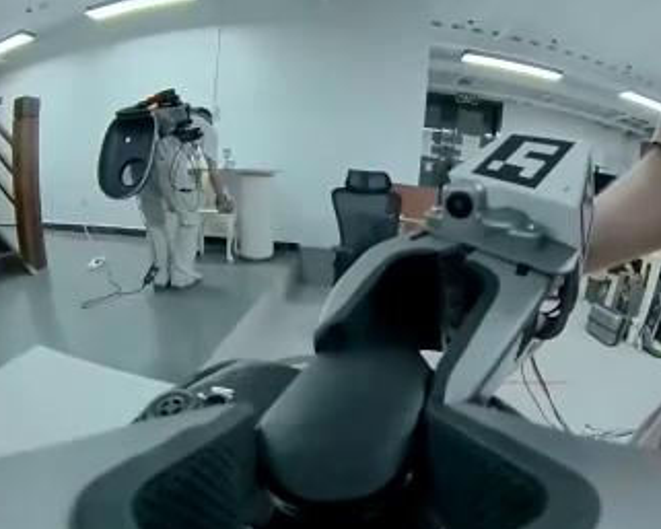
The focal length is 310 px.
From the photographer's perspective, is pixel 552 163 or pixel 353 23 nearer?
pixel 552 163

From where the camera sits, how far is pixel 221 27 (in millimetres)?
2420

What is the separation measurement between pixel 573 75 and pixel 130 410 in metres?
4.800

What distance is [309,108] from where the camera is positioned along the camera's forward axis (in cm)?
259.5

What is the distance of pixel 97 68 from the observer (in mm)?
2558

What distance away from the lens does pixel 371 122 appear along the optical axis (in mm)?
2603

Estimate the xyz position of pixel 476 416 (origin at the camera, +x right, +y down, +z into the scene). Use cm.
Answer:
(4.0, 4.2, 7.5)

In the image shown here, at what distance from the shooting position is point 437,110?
428.5cm

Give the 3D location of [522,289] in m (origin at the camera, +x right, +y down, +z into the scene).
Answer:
(0.094, 0.013, 0.137)

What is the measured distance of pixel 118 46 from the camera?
2491mm

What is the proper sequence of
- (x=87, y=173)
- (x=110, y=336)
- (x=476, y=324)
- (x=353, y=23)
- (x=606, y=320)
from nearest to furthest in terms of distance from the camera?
(x=476, y=324)
(x=110, y=336)
(x=606, y=320)
(x=353, y=23)
(x=87, y=173)

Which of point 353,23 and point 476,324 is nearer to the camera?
point 476,324

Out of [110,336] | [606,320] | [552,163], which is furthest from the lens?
[606,320]

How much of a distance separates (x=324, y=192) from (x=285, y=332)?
138.9cm

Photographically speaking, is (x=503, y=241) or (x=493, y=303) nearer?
(x=493, y=303)

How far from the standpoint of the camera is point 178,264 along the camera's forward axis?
1821 mm

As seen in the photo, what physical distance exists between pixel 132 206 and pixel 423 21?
11.242 ft

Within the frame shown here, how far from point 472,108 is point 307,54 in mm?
3012

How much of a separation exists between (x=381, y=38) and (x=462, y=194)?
9.829ft

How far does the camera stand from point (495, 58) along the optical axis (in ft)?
8.474

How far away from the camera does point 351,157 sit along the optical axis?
106.21 inches

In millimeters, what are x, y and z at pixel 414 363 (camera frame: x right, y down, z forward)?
(36, 43, 128)

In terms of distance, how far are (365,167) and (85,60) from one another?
3364mm
